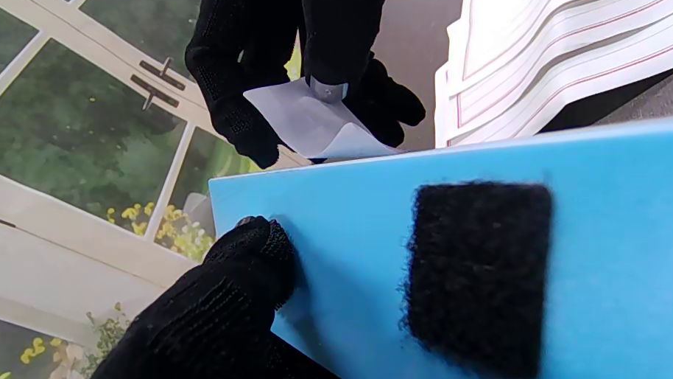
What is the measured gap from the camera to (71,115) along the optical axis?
1.457 ft

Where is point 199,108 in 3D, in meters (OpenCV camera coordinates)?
(-0.202, -0.118, 0.579)

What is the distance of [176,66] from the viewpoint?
23.02 inches

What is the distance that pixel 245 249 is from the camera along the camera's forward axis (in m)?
0.094

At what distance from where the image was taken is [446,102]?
0.396 m

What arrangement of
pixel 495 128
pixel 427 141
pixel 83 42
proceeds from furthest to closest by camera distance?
pixel 83 42, pixel 427 141, pixel 495 128

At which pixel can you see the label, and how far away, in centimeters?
[313,125], 15.0 centimeters

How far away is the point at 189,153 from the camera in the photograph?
53.2 cm

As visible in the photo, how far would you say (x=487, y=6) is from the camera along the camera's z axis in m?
0.386

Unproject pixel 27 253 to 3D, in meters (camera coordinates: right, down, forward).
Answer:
(-0.300, 0.061, 0.353)

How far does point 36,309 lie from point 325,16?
38.4cm

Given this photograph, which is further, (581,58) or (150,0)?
(150,0)

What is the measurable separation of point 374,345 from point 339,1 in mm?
100

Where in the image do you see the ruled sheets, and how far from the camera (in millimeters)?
[596, 19], 257 millimeters

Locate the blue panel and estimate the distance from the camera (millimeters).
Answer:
(633, 284), 50 millimeters

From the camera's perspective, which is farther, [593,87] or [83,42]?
[83,42]

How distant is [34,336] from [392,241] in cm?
39.9

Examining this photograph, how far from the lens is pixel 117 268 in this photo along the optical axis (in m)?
0.404

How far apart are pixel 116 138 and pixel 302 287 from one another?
1.504 ft

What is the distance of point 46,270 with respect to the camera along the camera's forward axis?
0.357m
